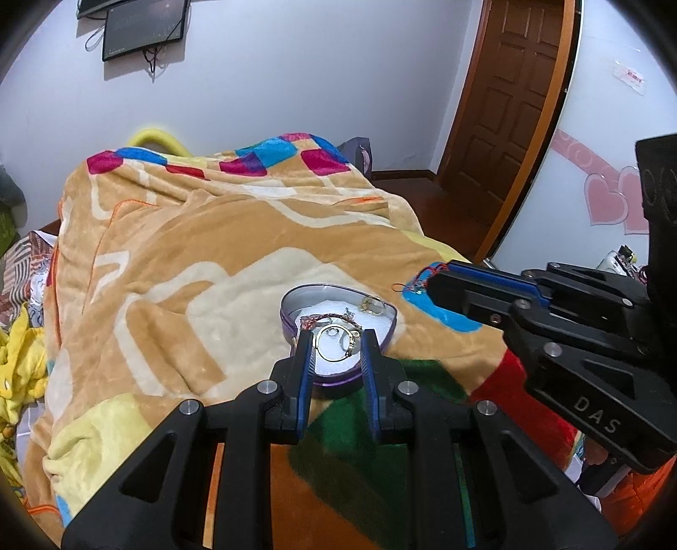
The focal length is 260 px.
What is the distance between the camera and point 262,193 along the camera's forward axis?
0.527m

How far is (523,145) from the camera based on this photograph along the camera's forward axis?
1.250 m

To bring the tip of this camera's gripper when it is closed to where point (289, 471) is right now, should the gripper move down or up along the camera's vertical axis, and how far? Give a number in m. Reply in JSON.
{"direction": "down", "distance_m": 0.095}

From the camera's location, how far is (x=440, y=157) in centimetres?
194.3

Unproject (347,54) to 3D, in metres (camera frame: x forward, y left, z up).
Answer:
(1.077, -0.045, 1.219)

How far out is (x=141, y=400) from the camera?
123mm

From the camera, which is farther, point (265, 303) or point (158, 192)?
point (158, 192)

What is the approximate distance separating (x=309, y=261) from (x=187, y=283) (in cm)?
14.0

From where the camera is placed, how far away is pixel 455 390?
194 mm

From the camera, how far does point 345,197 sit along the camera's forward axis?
1.808 ft

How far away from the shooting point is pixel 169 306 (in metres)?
0.220

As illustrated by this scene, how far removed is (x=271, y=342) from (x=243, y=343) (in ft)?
0.085

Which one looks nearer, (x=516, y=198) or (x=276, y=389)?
(x=276, y=389)

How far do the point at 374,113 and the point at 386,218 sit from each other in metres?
1.323

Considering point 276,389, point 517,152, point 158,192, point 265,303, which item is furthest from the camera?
point 517,152

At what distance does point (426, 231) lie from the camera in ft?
4.972

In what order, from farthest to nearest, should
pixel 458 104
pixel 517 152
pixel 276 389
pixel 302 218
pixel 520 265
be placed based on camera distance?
pixel 458 104
pixel 517 152
pixel 520 265
pixel 302 218
pixel 276 389

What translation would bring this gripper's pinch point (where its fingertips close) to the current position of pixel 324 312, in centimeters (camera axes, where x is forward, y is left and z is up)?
(10.5, 1.3, -0.1)

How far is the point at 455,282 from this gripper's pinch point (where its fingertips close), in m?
0.064

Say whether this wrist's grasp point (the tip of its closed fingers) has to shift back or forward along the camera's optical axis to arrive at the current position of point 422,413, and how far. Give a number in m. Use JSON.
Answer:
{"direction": "back", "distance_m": 0.065}

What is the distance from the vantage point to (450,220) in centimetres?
167.2

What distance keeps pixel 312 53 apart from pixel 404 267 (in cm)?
135.0

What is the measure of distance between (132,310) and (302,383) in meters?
0.223

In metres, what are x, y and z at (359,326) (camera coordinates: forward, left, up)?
(0.217, -0.017, -0.046)

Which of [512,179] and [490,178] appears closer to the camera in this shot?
[512,179]

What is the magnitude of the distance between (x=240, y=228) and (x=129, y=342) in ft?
0.599

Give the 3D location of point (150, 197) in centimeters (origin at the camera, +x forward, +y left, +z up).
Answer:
(40.0, 37.3, 14.9)
